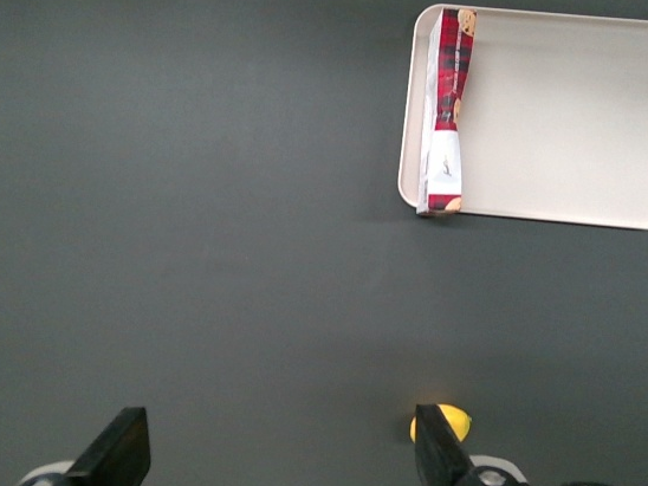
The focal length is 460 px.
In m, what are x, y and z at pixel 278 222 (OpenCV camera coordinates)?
(-0.060, -0.026, 0.601)

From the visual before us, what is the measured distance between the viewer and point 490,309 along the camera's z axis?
0.61 metres

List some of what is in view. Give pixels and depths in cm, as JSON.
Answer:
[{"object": "tray", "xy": [570, 111], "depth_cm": 59.3}, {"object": "red cookie box", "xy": [447, 111], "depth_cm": 54.4}]

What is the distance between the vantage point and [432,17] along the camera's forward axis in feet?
1.89

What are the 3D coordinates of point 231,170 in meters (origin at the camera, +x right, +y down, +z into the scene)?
(-0.120, -0.093, 0.594)

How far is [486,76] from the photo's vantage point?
0.59 meters

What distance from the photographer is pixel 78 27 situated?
0.58m

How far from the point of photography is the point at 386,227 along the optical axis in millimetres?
603

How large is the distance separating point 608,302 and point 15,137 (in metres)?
0.81

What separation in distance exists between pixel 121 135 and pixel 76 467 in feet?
1.81

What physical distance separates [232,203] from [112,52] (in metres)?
0.24

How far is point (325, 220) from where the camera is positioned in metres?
0.60

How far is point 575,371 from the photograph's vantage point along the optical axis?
24.28 inches

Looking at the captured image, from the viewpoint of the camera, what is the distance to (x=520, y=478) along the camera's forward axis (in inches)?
24.94

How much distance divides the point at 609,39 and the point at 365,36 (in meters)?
0.30
